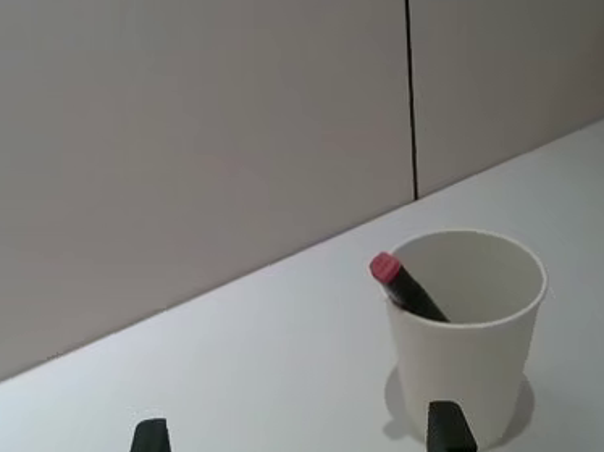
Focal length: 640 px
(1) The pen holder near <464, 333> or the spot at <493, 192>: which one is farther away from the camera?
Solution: the spot at <493, 192>
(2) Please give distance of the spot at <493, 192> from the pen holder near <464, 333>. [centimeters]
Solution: 33.3 centimeters
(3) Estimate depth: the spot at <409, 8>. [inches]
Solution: 21.1 inches
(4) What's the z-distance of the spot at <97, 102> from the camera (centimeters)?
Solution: 43.8 centimeters
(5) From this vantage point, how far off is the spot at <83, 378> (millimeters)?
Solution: 471 millimeters
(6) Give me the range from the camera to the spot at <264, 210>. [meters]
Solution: 0.550 meters
